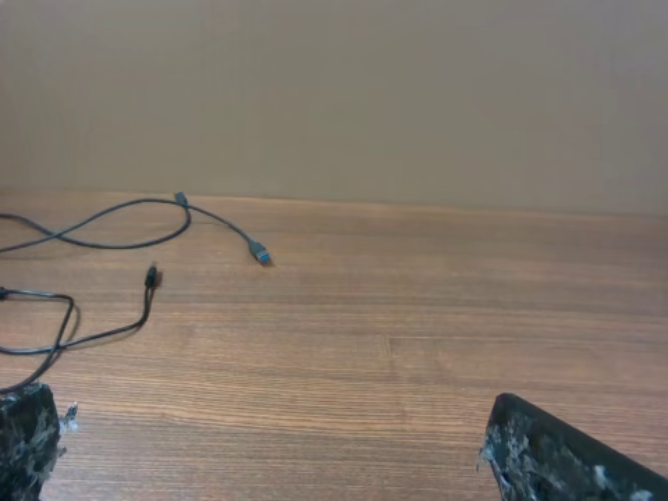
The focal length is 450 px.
<question>how far to the plug at (x=258, y=249) from the fingertips
Roughly is fine.</question>
<answer>The separation between the fingertips and the plug at (x=258, y=249) measures 40 cm.</answer>
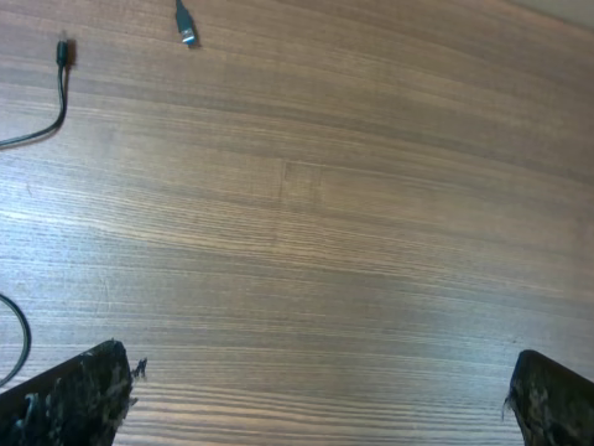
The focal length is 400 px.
<question>how far to the plug at (x=183, y=17) from the fingertips
Roughly is fine.</question>
<answer>The separation between the fingertips and the plug at (x=183, y=17) measures 42 cm.</answer>
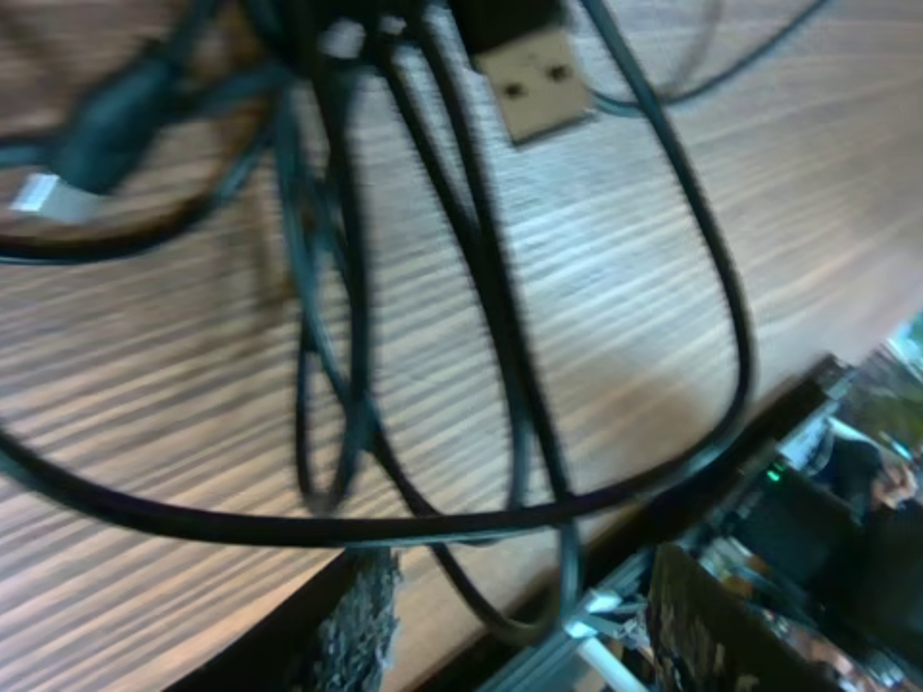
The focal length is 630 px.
<question>how far to the plug at (x=514, y=35) from the fingertips
Roughly is fine.</question>
<answer>The separation between the fingertips and the plug at (x=514, y=35) measures 8 cm.</answer>
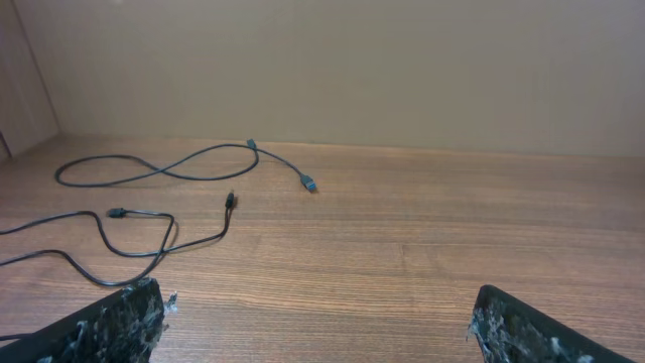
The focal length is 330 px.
<question>how far to the plug at (x=307, y=182) from the fingertips
Roughly is fine.</question>
<answer>The separation between the fingertips and the plug at (x=307, y=182) measures 39 cm.</answer>
